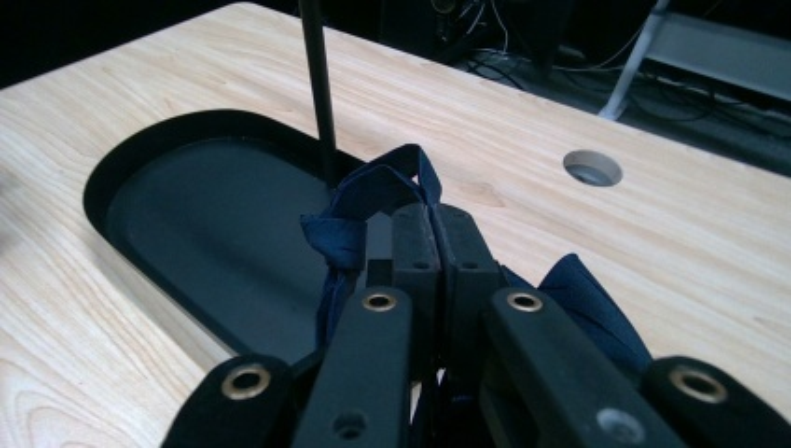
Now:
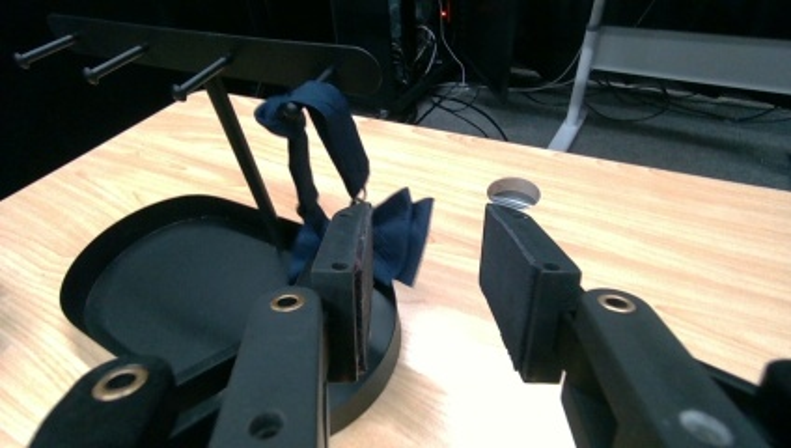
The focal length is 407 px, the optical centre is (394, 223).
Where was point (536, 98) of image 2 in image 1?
[576, 79]
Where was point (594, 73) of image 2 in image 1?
[645, 63]
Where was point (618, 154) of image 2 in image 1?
hidden
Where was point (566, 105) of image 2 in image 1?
[607, 92]
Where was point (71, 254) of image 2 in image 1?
[94, 155]
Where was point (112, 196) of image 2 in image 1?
[142, 100]
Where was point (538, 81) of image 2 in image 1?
[581, 62]
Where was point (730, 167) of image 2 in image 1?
hidden
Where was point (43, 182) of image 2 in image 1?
[65, 72]
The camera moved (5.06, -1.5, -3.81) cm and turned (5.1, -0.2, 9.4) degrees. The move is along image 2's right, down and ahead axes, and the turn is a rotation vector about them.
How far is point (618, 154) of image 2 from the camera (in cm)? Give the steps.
Match in image 1: hidden, so can't triangulate
Depth ≈ 144.9 cm
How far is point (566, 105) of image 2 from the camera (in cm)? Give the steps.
Match in image 1: (607, 92)
Lens distortion: small
Without the rotation = (607, 92) rotated by (-5.1, 0.2, -9.4) degrees = (582, 99)
Disparity in x = 582 - 566 = 16 px
Pixels from centre = 582 - 394 = 188 px
Depth = (focal length · move right - pixels from centre · move ahead) / disparity = (407 · 5.06 - 188 · (-3.81)) / 16 = (2059.42 - (-716.28)) / 16 = 2775.7 / 16 = 173.5 cm
